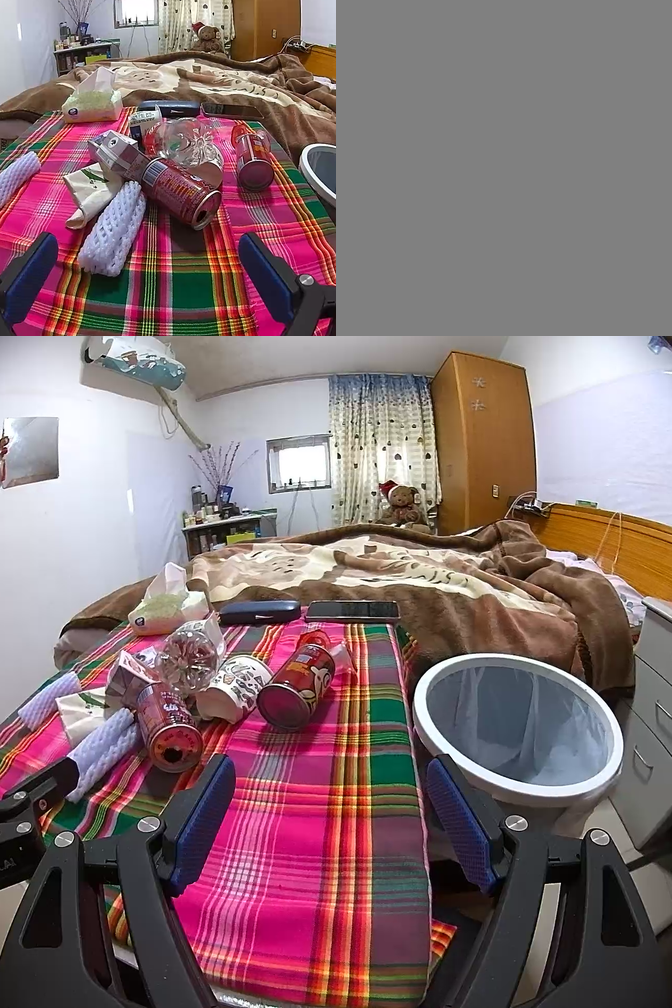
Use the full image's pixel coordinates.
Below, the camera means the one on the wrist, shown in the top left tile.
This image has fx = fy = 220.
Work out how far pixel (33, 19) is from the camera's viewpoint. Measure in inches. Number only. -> 58.5
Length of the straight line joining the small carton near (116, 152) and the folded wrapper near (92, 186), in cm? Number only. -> 4.7
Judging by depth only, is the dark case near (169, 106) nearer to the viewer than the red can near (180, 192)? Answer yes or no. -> no
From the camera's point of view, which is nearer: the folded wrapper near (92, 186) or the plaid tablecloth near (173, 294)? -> plaid tablecloth
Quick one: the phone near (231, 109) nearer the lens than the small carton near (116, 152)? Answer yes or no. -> no
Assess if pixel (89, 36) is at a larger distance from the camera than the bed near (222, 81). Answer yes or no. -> yes
